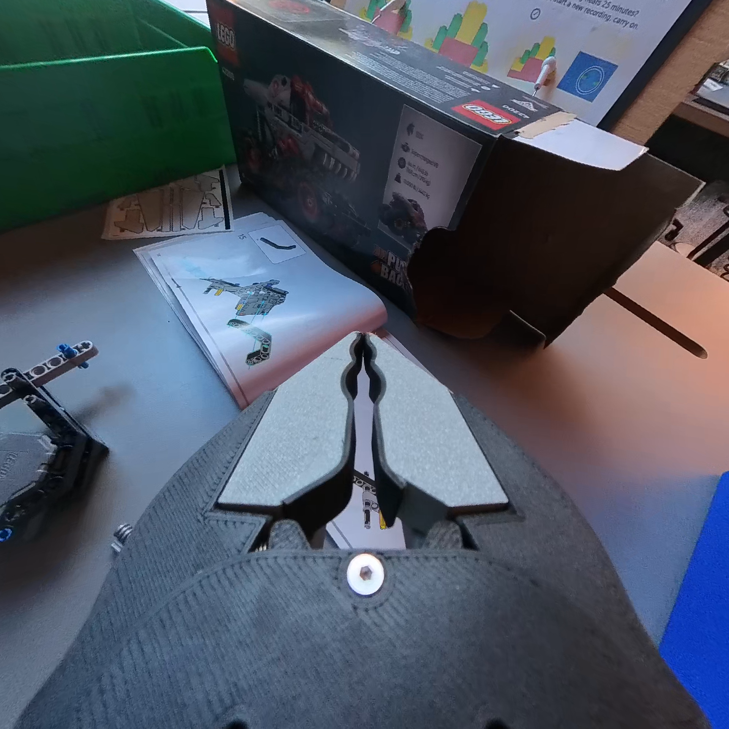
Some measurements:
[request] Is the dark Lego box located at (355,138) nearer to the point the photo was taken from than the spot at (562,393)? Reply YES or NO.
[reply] YES.
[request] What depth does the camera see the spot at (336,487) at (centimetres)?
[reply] Roughly 7.0 cm.
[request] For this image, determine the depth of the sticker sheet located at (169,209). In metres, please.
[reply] Roughly 0.305 m.
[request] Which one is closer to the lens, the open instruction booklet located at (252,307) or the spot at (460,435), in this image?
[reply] That would be the spot at (460,435).
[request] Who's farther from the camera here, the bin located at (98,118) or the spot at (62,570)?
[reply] The bin located at (98,118) is more distant.
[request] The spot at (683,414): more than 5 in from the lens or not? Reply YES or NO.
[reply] YES.
